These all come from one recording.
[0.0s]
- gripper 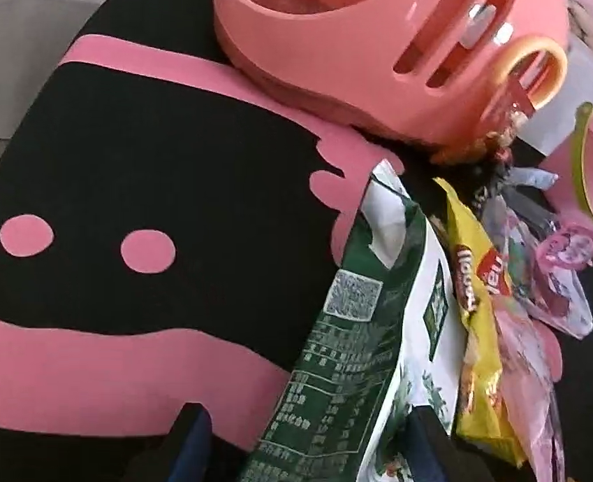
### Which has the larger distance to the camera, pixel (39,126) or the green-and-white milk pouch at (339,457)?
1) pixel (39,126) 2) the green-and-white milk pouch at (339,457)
1

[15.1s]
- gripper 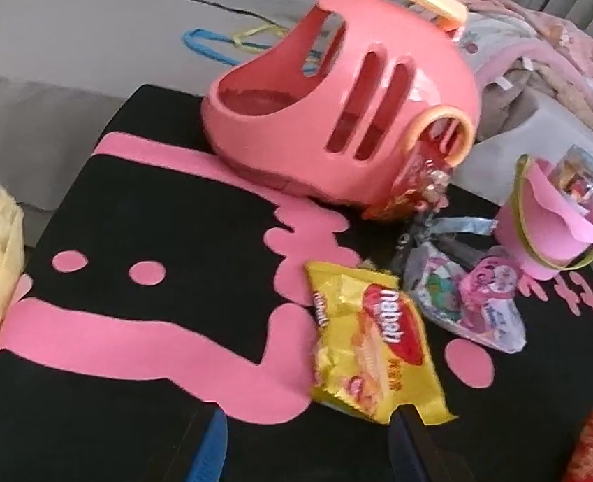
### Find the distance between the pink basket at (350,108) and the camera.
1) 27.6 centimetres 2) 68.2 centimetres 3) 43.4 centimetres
1

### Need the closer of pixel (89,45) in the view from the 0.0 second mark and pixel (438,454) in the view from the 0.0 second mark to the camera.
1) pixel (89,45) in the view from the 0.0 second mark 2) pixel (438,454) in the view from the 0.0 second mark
2

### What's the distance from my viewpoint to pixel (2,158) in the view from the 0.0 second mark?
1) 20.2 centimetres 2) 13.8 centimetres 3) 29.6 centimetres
2

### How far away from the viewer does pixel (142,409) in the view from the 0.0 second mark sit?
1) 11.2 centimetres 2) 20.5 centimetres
1

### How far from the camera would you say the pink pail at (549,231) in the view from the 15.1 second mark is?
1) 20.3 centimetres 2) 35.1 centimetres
2

